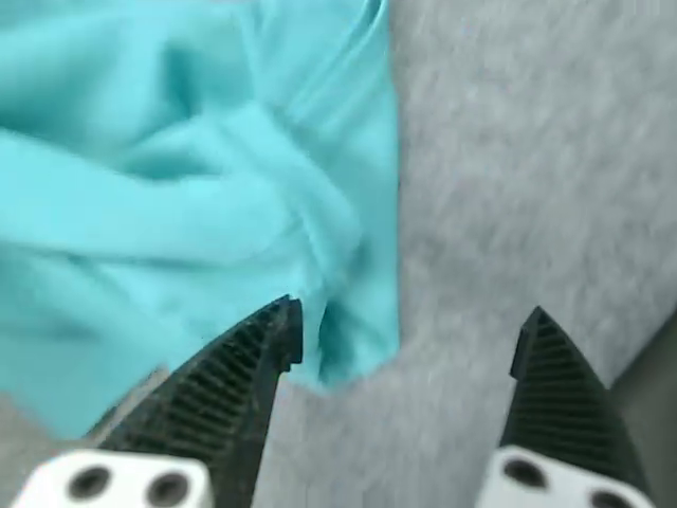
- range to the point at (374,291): 18 centimetres
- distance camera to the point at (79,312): 18 centimetres
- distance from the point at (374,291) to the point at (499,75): 9 centimetres
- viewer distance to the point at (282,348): 12 centimetres
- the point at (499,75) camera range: 16 centimetres
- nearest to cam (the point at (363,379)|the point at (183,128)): The point at (183,128)
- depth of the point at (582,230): 18 centimetres
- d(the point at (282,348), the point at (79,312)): 10 centimetres
